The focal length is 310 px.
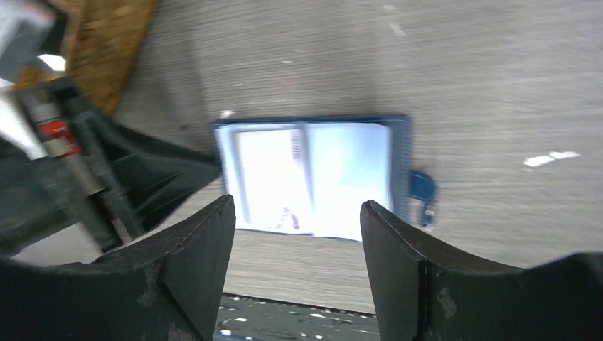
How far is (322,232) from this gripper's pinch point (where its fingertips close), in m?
0.113

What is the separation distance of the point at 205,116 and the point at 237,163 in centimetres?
4.9

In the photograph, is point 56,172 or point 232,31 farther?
point 232,31

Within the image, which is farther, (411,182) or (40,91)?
(411,182)

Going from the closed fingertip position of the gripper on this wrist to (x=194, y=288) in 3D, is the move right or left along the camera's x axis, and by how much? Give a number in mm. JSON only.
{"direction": "left", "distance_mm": 31}

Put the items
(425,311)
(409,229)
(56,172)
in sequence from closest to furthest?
(425,311), (409,229), (56,172)

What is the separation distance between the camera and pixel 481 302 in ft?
0.168

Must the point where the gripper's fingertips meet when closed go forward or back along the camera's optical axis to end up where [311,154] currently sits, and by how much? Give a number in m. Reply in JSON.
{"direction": "forward", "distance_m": 0.083}

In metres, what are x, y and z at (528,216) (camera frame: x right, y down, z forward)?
(0.159, 0.031, 0.214)

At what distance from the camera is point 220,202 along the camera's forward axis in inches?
5.21

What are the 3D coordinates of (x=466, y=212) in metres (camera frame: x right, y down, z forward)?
(0.120, 0.030, 0.226)

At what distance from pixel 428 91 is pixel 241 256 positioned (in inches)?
8.84

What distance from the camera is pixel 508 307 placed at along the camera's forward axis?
0.159ft

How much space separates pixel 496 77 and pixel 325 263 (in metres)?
0.196

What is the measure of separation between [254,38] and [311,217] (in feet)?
0.477

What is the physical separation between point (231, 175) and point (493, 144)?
198 millimetres

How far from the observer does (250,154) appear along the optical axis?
0.819ft

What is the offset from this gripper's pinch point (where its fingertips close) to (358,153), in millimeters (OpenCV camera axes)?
(42, -30, 71)

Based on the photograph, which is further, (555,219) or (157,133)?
(157,133)

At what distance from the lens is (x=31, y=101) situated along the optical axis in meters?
0.154

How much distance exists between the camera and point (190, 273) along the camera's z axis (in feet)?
0.298

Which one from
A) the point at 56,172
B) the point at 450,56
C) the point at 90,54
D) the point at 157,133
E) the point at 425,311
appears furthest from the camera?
the point at 157,133

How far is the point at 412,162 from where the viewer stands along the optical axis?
225 millimetres

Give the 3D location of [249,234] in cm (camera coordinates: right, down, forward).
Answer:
(-5.1, 6.0, 29.3)

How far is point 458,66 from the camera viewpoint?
0.637 feet

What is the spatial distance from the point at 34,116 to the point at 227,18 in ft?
0.453

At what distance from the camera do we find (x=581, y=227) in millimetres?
207
